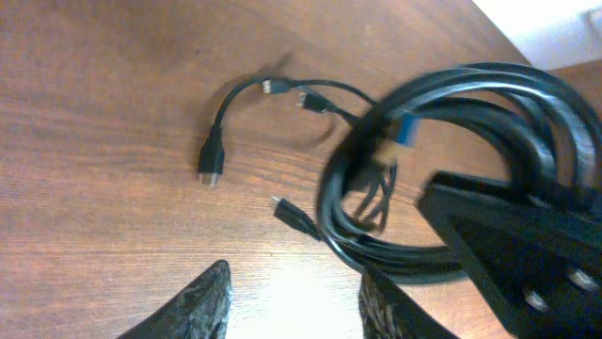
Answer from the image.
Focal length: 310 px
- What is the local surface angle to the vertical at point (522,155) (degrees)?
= 12
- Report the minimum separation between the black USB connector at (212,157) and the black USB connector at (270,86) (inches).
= 2.5
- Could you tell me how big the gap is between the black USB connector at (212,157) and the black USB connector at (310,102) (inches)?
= 3.9
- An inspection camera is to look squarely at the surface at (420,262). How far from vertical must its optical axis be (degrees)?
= 37
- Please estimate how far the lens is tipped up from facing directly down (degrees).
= 37
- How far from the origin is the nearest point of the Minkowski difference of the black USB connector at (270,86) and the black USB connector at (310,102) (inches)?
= 0.7
